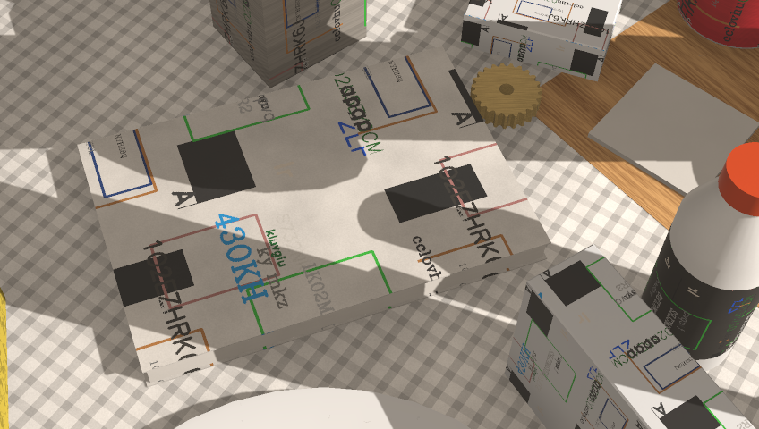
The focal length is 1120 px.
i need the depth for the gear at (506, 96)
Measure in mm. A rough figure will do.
659
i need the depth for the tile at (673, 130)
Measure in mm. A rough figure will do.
657
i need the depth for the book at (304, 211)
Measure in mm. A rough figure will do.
604
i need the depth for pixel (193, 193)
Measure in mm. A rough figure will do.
609
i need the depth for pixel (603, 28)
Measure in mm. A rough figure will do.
669
